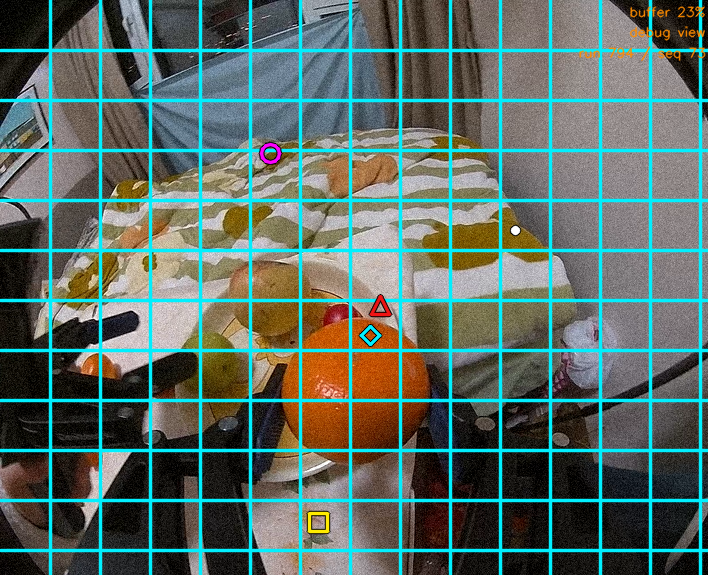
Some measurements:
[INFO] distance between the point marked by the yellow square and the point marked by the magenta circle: 45.7 in.
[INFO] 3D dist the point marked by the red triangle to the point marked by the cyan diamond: 4.7 in.
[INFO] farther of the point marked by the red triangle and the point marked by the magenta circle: The point marked by the magenta circle.
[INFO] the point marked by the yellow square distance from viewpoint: 5.8 in.
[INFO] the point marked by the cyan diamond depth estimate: 3.7 in.
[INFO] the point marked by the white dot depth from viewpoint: 15.3 in.
